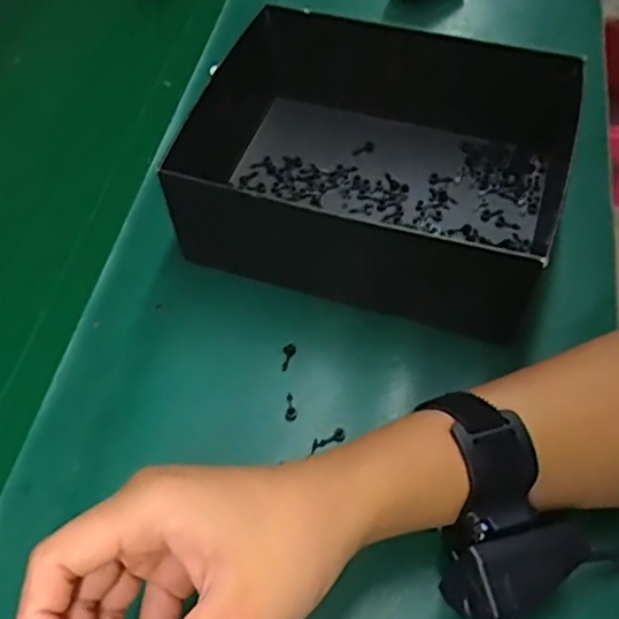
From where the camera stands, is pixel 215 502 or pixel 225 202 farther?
pixel 225 202

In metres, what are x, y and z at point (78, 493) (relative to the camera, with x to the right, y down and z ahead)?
(-0.126, 0.100, 0.374)

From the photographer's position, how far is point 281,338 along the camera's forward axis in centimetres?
43.9

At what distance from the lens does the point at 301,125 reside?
535mm

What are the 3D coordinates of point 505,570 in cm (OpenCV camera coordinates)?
(8.4, 11.1, 29.1)

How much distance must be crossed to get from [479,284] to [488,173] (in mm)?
156

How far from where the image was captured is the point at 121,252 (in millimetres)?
485

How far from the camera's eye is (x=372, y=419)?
1.340 ft

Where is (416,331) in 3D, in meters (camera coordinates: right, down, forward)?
(0.068, 0.014, 0.435)

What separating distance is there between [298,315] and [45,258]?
0.194 metres

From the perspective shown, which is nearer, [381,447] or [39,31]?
[381,447]

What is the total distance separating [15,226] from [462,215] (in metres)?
0.337

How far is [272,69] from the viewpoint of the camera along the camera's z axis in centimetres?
55.0

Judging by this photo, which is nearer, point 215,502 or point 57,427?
point 215,502

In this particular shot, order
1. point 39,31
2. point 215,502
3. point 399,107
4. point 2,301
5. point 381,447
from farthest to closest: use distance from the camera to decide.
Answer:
point 39,31 → point 399,107 → point 2,301 → point 381,447 → point 215,502

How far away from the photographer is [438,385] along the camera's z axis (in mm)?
420

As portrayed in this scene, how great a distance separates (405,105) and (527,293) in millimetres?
208

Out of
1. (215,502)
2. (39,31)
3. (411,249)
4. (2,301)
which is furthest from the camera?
(39,31)

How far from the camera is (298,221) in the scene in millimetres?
403

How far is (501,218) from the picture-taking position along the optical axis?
0.488 meters

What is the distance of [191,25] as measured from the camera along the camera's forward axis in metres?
0.647

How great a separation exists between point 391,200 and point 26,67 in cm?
38.1

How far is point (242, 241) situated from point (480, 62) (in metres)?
0.208
